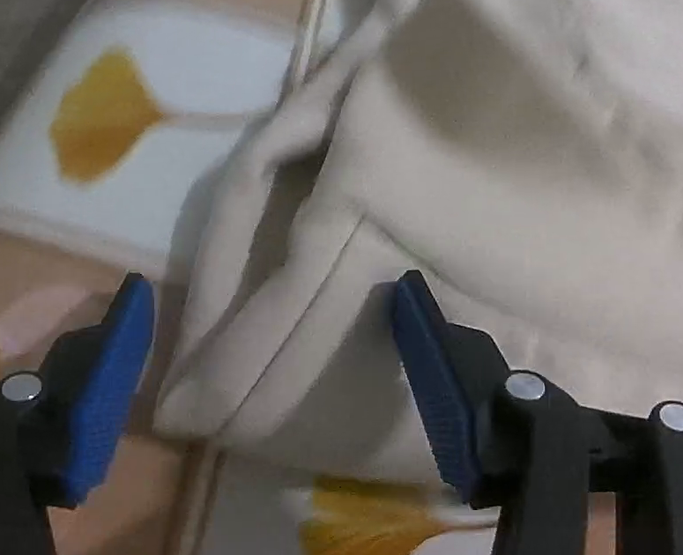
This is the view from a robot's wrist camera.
which of the spot at pixel (654, 79) and the spot at pixel (217, 404) does the camera see from farther away

spot at pixel (654, 79)

Is it the spot at pixel (657, 216) or the spot at pixel (491, 96) that's farther from the camera?

spot at pixel (657, 216)

The large cream garment near (562, 137) is how far from the spot at pixel (491, 96)? (Unit: millimetres) Roughly is fine.

29

How much greater is the camera distance to the large cream garment near (562, 137) than to the spot at pixel (40, 296)? (Unit: millimetres) Roughly is fine.

39

i need the depth for the spot at pixel (373, 432)
(Unit: millimetres) Roughly is fine.

121

